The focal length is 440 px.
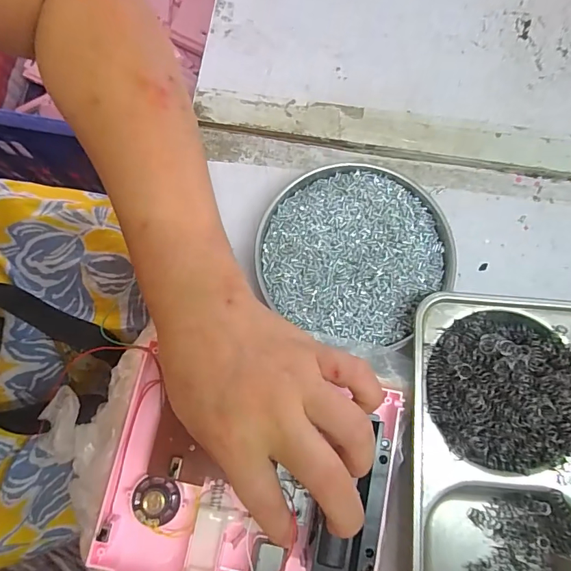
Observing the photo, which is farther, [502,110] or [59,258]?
[59,258]

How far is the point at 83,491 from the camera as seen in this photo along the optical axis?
0.851ft

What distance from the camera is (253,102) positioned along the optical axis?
342 millimetres

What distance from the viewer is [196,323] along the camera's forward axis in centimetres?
23.6

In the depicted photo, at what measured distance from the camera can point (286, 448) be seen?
8.05 inches

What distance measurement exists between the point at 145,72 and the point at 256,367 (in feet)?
0.582

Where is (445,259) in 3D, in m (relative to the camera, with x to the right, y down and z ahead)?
(0.114, -0.018, 0.312)

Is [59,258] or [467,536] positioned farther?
[59,258]

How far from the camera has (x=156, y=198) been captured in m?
0.234

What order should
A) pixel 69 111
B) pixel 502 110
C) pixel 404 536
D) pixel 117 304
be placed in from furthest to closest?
pixel 117 304, pixel 502 110, pixel 404 536, pixel 69 111

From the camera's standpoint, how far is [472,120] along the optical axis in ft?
1.112

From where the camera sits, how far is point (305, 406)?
21.3 cm

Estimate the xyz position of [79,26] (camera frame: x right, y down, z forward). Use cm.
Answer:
(-11.3, -14.1, 23.9)

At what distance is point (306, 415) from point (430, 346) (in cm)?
10.6

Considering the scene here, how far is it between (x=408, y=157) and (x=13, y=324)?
34.0cm

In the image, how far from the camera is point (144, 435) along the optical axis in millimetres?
274

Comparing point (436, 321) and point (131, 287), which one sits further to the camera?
point (131, 287)

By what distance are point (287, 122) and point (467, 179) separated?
146 millimetres

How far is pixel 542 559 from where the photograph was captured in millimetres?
281

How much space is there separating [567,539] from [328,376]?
18.4 centimetres

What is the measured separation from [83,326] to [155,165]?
0.184 m

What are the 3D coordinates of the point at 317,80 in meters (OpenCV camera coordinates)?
(0.025, -0.162, 0.347)

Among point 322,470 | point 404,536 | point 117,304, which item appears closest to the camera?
point 322,470
